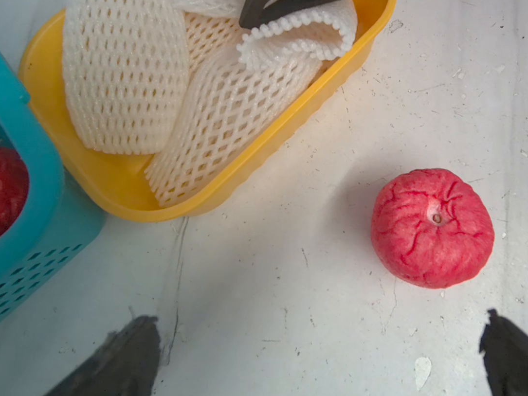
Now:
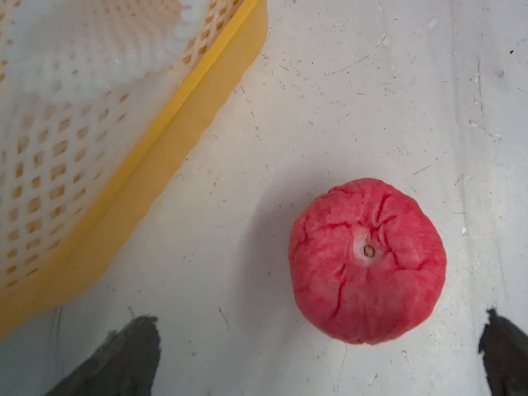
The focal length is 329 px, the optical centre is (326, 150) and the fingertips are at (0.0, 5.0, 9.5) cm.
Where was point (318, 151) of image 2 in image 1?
[395, 148]
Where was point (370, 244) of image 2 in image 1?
[439, 213]
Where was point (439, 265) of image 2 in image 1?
[489, 239]
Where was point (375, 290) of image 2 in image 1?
[441, 241]
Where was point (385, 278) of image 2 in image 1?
[450, 235]
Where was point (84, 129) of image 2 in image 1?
[253, 95]
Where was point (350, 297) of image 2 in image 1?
[422, 242]
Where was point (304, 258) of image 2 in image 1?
[391, 210]
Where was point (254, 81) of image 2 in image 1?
[352, 85]
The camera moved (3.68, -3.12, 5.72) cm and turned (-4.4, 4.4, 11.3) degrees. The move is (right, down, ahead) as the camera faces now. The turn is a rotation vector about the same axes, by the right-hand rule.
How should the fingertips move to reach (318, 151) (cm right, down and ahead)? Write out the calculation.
Same point in image 1: (395, 148)
Lens distortion: small
With the camera's turn undone = (395, 148) rotated by (4.4, -4.4, -11.3) degrees = (365, 112)
Disparity in x = 365 - 318 = 47 px
Pixels from centre = 365 - 326 = 39 px
Depth = (focal length × move right - pixels from centre × move ahead) / disparity = (329 × 3.68 - 39 × 5.72) / 47 = (1210.72 - 223.08) / 47 = 987.64 / 47 = 21.0 cm
Right of the camera = (x - centre x) × depth / focal length = (318 - 326) × 21.0 / 329 = -0.5 cm
Down from the camera = (y - centre y) × depth / focal length = (151 - 150) × 21.0 / 329 = 0.1 cm
Offset = (right, down, depth) - fingertips = (-0.5, 0.1, 21.0) - (0.0, 5.0, 9.5) = (-0.5, -4.9, 11.5) cm
Between the fingers? no
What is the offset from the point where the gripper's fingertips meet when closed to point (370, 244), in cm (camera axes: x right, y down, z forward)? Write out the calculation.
Same point in image 1: (439, 213)
Lens distortion: small
With the camera's turn undone = (439, 213) rotated by (4.4, -4.4, -11.3) degrees = (418, 166)
Disparity in y = 166 - 244 = -78 px
Pixels from centre = 166 - 150 = 16 px
Depth = (focal length × move down - pixels from centre × move ahead) / disparity = (329 × (-3.12) - 16 × 5.72) / (-78) = (-1026.48 - 91.52) / (-78) = -1118 / (-78) = 14.3 cm
Right of the camera ≈ 1.9 cm
Down from the camera ≈ 3.9 cm
Offset = (right, down, depth) - fingertips = (1.9, 3.9, 14.3) - (0.0, 5.0, 9.5) = (1.9, -1.1, 4.8) cm
Between the fingers? no
